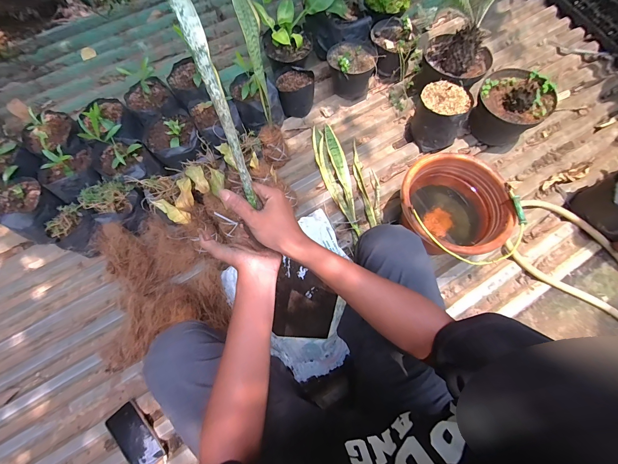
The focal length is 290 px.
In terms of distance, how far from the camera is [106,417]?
0.709 meters

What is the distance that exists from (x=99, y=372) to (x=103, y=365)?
1.9cm

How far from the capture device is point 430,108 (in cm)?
87.5

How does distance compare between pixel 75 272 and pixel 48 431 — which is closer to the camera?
pixel 48 431

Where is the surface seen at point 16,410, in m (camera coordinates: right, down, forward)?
(-0.735, 0.449, 0.716)

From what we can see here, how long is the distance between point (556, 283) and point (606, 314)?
0.140 metres

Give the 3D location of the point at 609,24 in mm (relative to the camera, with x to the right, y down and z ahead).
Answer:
(1244, -859, 1179)

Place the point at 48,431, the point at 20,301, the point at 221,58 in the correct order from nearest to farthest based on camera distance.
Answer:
the point at 48,431 → the point at 20,301 → the point at 221,58

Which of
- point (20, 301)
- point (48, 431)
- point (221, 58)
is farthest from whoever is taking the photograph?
point (221, 58)

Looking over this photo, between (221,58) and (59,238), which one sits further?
(221,58)

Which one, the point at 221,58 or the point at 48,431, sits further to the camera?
the point at 221,58

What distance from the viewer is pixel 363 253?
46.4 cm

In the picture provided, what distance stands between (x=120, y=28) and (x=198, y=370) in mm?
1440

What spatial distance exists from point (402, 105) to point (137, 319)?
1079 mm

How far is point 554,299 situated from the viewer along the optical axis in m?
0.781

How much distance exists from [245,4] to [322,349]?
30.62 inches

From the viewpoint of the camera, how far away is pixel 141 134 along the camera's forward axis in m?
0.886

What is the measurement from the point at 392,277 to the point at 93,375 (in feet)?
2.695

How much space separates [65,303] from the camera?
0.841m

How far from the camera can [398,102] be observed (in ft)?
3.462

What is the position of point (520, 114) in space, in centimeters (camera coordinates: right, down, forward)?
(64.8, -36.0, 87.4)

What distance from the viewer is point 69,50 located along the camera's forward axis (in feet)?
3.776

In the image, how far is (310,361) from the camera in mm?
716
